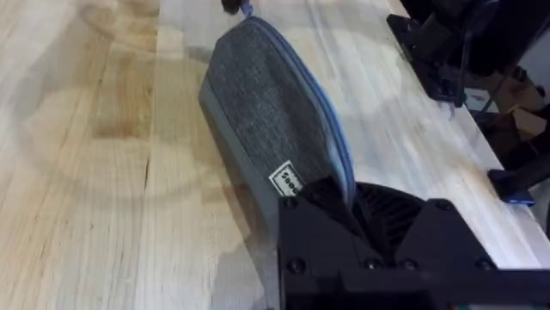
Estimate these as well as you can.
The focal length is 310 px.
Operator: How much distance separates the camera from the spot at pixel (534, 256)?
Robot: Roughly 34.0 centimetres.
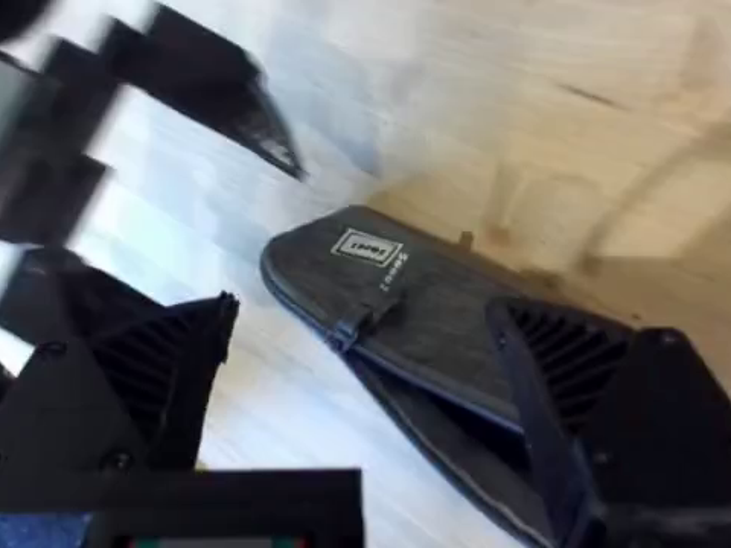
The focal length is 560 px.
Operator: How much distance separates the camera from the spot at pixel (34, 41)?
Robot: Roughly 50.0 centimetres.
